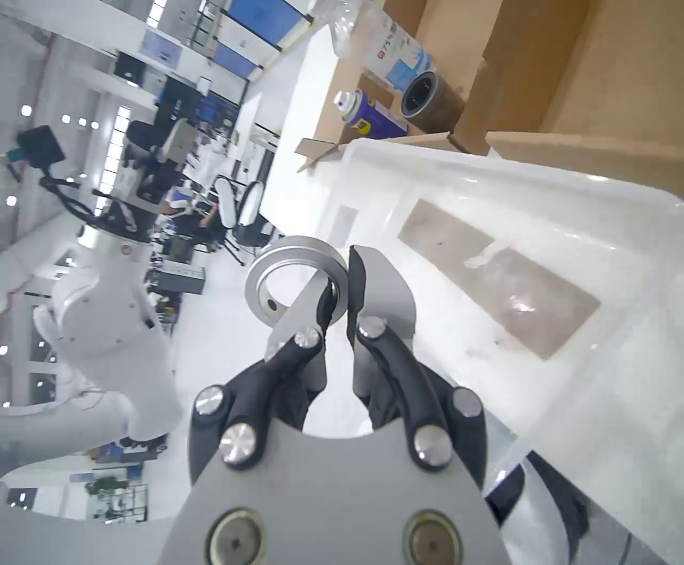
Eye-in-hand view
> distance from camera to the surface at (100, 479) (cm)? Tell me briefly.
The surface at (100, 479) has a depth from the camera of 385.3 cm.
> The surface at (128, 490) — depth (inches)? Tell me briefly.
Looking through the camera, the surface at (128, 490) is about 156.1 in away.
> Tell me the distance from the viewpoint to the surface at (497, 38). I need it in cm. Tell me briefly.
The range from the camera to the surface at (497, 38) is 21.5 cm.
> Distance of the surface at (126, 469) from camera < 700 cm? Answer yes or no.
Yes
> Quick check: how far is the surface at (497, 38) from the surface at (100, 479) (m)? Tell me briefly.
Between the surface at (497, 38) and the surface at (100, 479), the distance is 6.721 m.
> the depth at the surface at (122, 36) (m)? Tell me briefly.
From where the picture was taken, the surface at (122, 36) is about 4.028 m away.
